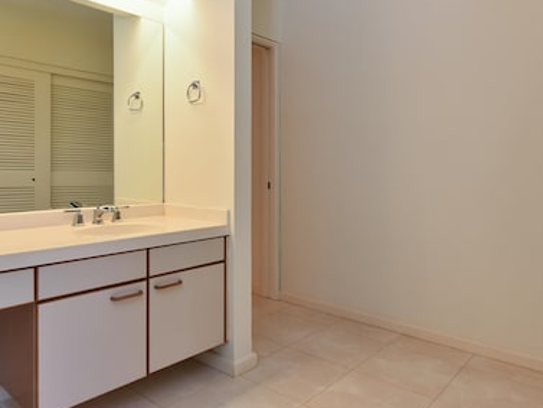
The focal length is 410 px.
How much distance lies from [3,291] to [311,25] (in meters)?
2.62

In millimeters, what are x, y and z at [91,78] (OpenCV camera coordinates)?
(-996, -699, 2236)

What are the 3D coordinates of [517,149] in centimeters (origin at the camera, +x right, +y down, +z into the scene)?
(137, -31, 225)

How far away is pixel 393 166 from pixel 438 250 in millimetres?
600

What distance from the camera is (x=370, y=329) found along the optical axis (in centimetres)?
286

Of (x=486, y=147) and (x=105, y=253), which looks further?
(x=486, y=147)

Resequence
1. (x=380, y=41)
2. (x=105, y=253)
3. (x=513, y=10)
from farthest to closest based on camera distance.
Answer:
(x=380, y=41) > (x=513, y=10) > (x=105, y=253)

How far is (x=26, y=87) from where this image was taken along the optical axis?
1.96 m

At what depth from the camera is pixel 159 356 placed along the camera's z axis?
1.92m

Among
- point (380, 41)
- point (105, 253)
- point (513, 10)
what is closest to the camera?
point (105, 253)

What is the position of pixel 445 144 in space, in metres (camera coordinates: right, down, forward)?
(1.08, -0.37, 2.50)

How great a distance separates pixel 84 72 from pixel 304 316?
2.18m

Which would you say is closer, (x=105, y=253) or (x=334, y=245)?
(x=105, y=253)

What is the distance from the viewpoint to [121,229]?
2.05 meters

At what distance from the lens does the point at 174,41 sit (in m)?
2.36

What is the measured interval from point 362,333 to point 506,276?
3.15 ft

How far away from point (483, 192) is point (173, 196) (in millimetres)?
1825

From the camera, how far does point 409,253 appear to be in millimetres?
2705

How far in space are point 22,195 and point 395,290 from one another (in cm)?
227

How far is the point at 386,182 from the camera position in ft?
9.09

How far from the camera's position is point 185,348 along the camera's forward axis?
6.64ft

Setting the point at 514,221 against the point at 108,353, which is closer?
the point at 108,353

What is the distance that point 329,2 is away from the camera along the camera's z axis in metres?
2.93
